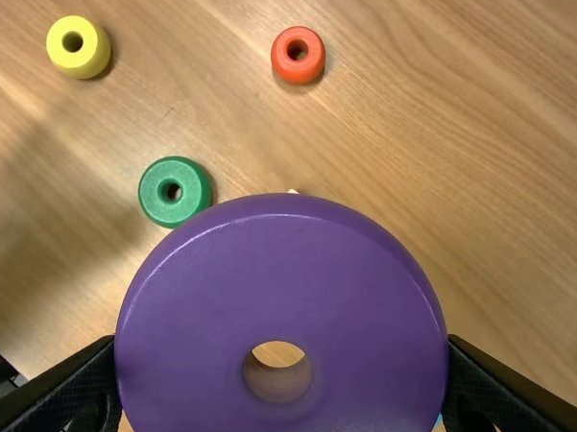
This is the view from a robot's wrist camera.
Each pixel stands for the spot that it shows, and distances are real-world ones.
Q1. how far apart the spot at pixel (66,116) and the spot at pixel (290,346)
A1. Around 272 millimetres.

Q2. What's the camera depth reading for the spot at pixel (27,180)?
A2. Around 313 millimetres.

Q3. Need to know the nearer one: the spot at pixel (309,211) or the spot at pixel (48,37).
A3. The spot at pixel (309,211).

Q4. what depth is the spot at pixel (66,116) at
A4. Around 313 millimetres.

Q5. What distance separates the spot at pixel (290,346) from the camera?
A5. Around 305 millimetres.

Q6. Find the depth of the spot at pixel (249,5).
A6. Around 312 millimetres.

